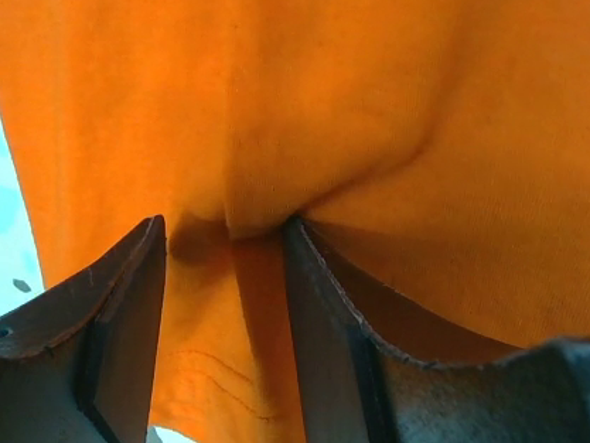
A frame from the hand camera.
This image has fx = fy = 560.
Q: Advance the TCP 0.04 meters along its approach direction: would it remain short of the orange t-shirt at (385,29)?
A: no
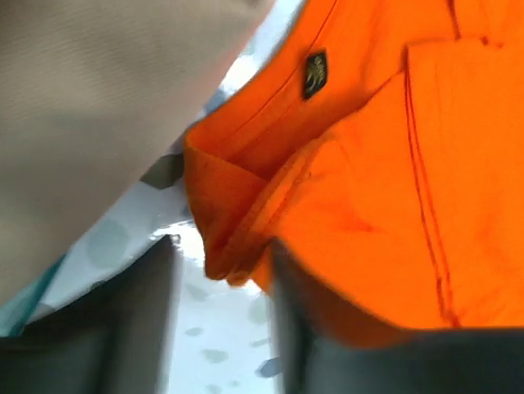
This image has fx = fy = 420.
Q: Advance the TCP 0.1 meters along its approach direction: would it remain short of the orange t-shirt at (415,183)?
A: no
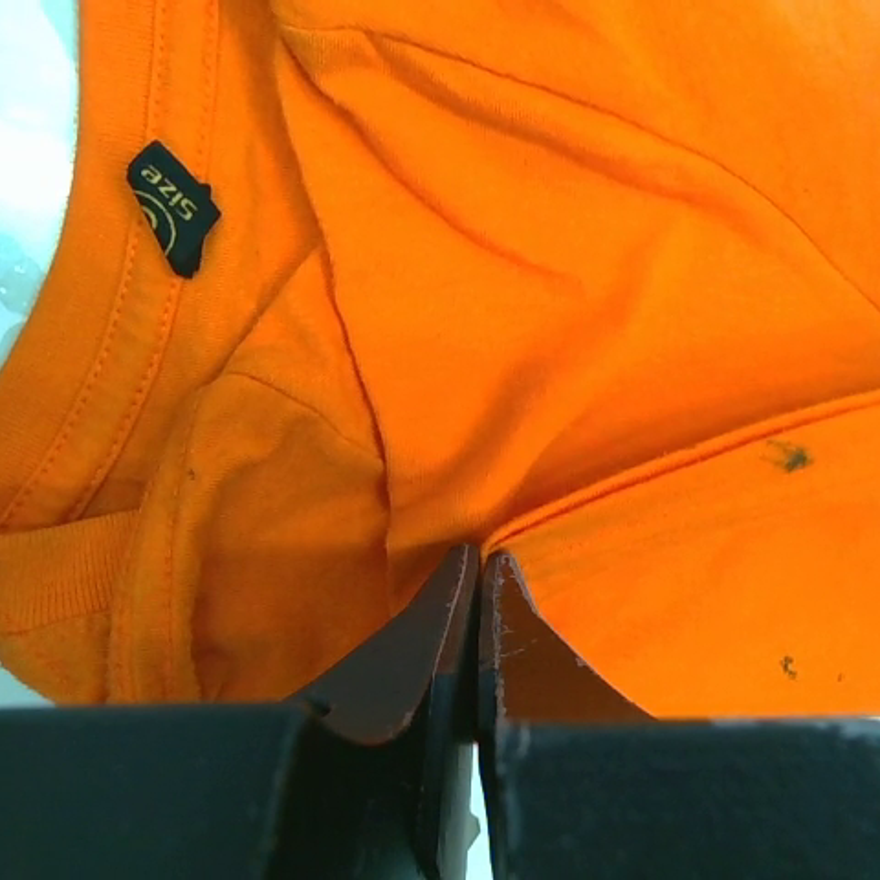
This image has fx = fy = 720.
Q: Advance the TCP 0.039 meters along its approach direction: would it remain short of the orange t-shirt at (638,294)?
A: yes
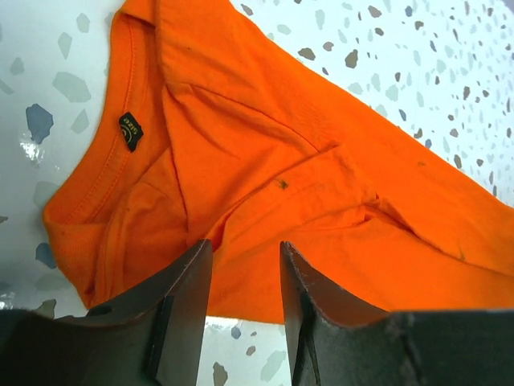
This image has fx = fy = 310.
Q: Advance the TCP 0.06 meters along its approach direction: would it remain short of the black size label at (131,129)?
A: yes
